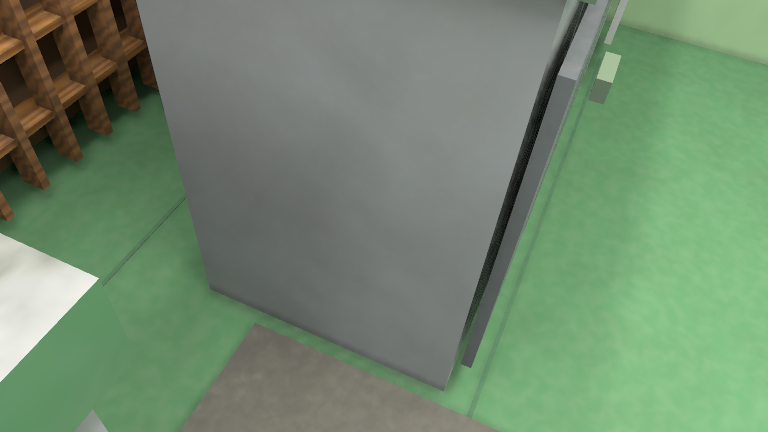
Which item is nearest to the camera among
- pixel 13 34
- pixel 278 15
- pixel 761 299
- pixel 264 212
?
pixel 278 15

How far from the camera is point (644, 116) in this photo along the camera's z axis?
2.70 m

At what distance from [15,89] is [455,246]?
1.69 meters

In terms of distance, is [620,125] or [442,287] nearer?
[442,287]

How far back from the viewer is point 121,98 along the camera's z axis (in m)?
2.40

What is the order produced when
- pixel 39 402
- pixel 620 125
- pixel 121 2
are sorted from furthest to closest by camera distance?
pixel 620 125, pixel 121 2, pixel 39 402

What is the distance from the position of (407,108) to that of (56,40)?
4.998 feet

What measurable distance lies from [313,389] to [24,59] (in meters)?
1.36

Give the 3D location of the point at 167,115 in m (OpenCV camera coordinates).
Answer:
(-0.503, -0.233, 1.424)

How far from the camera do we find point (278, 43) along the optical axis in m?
1.13

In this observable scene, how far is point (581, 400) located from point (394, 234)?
2.793 ft

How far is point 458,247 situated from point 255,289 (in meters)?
0.77

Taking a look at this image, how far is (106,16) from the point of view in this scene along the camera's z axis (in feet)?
6.91

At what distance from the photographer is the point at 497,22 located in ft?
3.03

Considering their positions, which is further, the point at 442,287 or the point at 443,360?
the point at 443,360

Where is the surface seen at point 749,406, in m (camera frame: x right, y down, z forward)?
(1.081, 0.563, 1.814)

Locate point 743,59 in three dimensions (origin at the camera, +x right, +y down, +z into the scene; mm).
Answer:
(1794, -781, 3061)

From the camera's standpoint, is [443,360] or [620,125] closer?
[443,360]

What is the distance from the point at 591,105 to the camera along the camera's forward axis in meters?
2.73

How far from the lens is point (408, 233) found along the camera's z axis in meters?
1.35

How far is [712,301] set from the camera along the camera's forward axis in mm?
2059

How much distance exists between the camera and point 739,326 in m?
2.00

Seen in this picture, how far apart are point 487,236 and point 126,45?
1.74m
